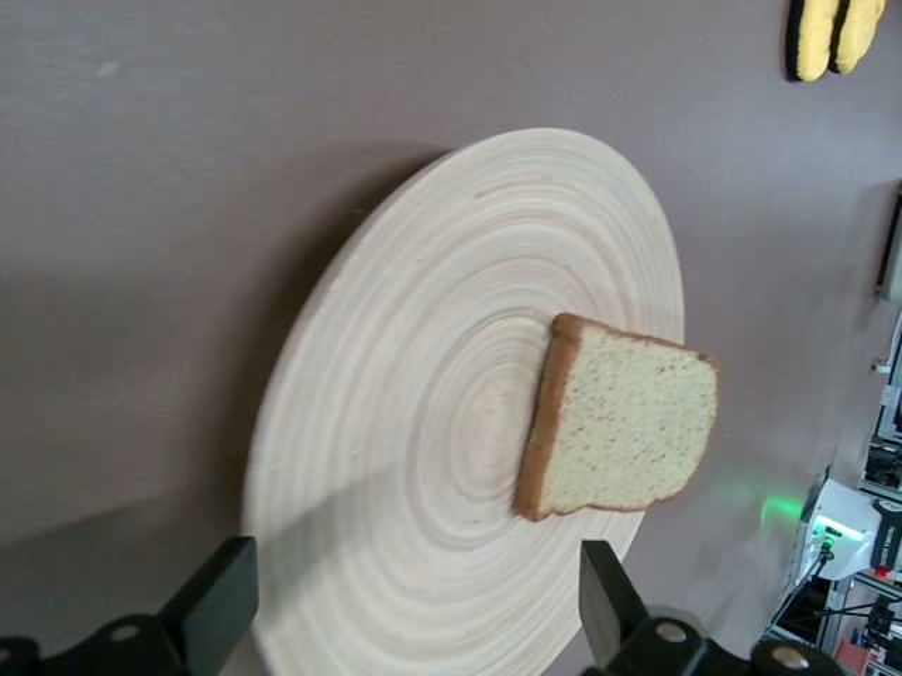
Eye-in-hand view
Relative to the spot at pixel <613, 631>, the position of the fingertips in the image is higher.
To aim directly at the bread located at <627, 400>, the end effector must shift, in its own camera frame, up.
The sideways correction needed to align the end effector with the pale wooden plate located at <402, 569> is 1.4 cm left.
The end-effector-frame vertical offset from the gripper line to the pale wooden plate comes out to 4.9 cm down.
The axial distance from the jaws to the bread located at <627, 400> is 15.7 cm.
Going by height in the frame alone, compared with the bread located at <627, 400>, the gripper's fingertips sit lower.
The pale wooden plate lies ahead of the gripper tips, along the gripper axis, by 8.3 cm.
